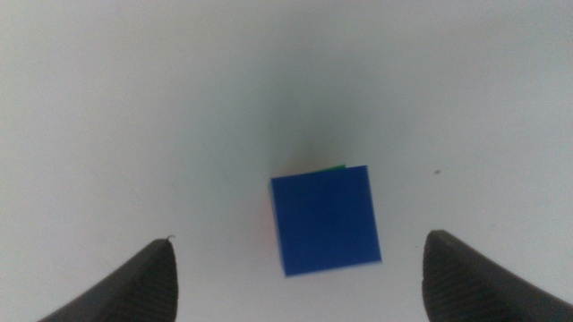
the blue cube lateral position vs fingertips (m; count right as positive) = +0.02
